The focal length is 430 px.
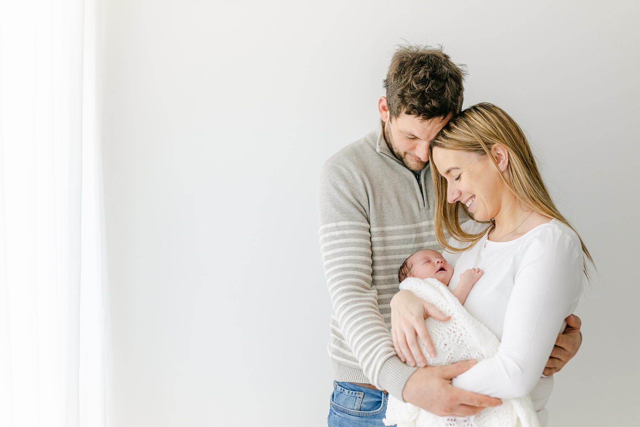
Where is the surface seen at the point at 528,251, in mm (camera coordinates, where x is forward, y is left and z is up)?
(1077, -523, -94)

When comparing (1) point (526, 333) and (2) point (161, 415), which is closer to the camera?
(1) point (526, 333)

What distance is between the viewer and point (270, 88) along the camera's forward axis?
1.79 meters

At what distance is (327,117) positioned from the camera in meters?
1.81

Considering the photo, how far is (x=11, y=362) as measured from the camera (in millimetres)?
1093

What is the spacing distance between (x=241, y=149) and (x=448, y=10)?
3.44ft

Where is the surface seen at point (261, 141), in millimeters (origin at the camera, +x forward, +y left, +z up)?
(1795, 245, 301)

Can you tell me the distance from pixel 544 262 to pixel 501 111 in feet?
1.57

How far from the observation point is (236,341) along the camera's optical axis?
1829 mm

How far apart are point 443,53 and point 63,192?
1324mm

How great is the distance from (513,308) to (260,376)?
3.87 ft

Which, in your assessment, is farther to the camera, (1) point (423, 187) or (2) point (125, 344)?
(2) point (125, 344)

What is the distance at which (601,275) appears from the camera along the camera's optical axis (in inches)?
72.6

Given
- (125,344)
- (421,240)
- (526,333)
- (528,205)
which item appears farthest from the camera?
(125,344)

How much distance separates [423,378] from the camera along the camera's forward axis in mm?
1090

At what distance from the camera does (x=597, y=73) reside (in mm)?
1819

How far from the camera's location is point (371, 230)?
1.41 m

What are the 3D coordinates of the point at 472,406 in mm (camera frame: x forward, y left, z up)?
(1056, -375, -474)

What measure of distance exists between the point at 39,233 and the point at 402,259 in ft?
3.70

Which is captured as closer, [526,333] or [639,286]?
[526,333]

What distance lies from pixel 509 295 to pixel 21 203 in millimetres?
1318

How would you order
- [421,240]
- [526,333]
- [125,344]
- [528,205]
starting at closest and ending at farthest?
[526,333] < [528,205] < [421,240] < [125,344]

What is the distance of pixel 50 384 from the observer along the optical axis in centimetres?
129
